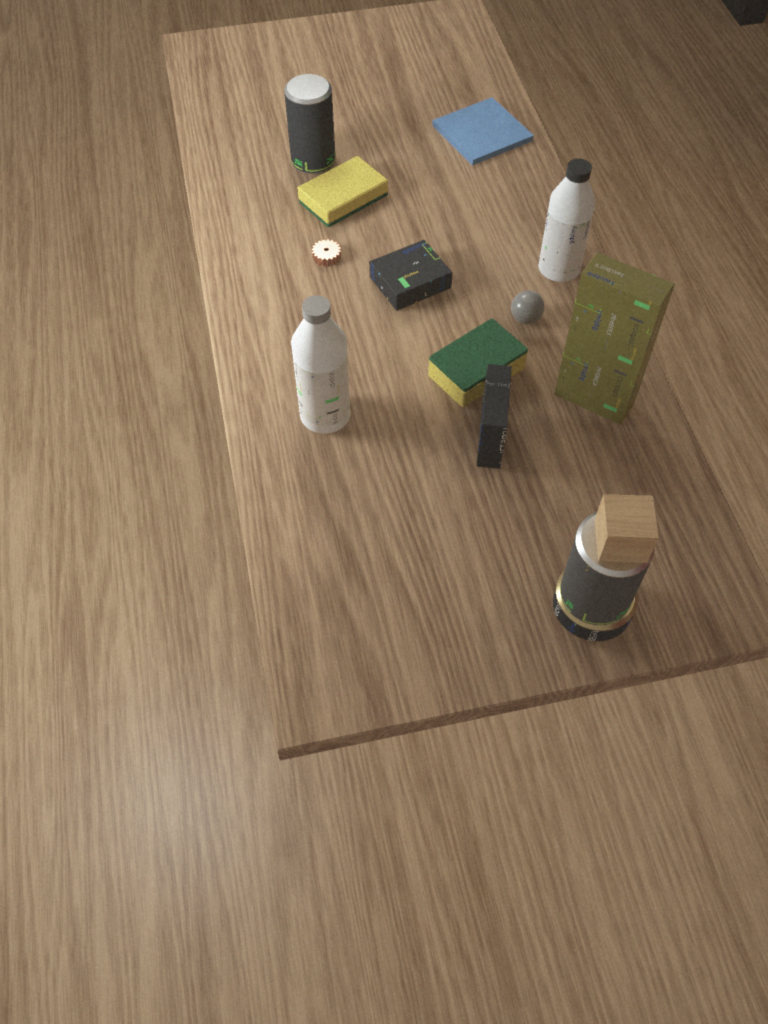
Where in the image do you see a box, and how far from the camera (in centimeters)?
[410,274], 126.8 centimeters

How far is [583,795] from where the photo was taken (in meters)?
1.81

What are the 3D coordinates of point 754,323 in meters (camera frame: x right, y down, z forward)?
(0.937, -0.477, 2.448)

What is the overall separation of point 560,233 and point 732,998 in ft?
4.21

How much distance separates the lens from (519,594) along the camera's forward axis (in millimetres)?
1047

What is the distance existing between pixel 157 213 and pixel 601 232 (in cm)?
121.9

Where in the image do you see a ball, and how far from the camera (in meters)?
(527, 307), 1.226 meters

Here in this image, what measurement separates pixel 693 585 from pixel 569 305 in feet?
1.41

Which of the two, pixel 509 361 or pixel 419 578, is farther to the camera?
pixel 509 361

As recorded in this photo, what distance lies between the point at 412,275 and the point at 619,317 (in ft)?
1.07

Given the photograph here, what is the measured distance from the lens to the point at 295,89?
4.369 feet

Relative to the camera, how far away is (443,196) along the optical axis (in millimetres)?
1395

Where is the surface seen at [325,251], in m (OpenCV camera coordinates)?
(-0.079, -0.354, 1.314)

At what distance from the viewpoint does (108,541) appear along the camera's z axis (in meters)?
2.11

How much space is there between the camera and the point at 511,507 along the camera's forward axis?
43.59 inches

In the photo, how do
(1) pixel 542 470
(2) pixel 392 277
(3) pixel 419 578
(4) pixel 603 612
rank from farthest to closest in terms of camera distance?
(2) pixel 392 277, (1) pixel 542 470, (3) pixel 419 578, (4) pixel 603 612

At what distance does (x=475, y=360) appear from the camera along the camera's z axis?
1.18 m

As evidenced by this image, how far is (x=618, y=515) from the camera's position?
2.873 feet

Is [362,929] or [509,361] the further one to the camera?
[362,929]
